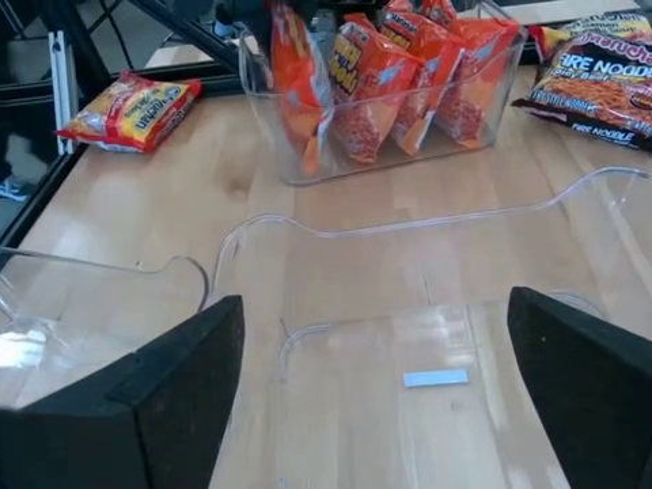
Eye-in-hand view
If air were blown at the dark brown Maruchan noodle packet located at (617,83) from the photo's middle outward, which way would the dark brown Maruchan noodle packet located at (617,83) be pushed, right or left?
right
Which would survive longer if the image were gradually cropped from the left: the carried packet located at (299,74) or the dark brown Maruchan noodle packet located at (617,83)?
the dark brown Maruchan noodle packet
